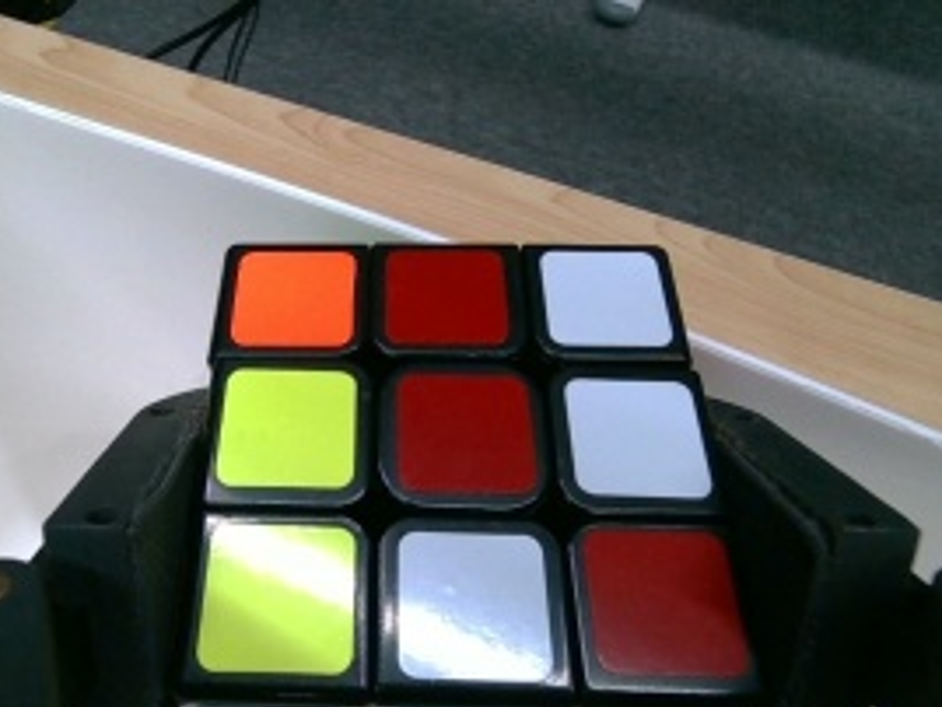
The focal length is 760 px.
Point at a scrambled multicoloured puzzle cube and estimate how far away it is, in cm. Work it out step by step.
Location: (463, 463)
Edges: (208, 516), (716, 516)
Size in pixels = 716 - 208 = 508 px
Real size: about 5.6 cm
Distance from the camera = focal length * real size / size in pixels = 760 * 5.6 / 508 = 8.4 cm
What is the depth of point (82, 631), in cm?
7.1
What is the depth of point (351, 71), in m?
1.227
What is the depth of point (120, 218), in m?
0.147
